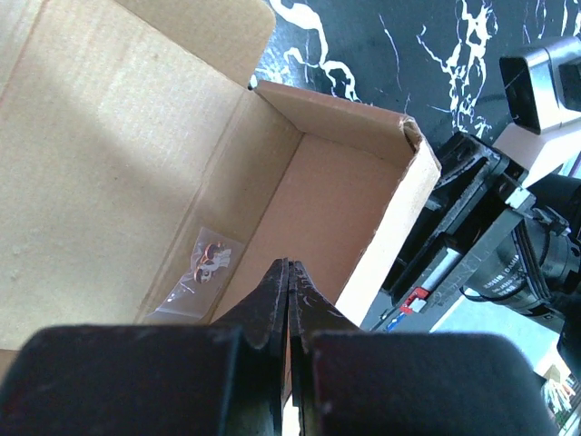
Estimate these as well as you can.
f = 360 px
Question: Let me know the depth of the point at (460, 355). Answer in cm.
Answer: 3.2 centimetres

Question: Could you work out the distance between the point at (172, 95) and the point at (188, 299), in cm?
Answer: 12.1 centimetres

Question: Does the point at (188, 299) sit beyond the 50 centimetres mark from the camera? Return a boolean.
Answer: false

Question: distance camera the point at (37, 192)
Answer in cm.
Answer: 16.0 centimetres

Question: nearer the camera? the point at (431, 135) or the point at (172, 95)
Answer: the point at (172, 95)

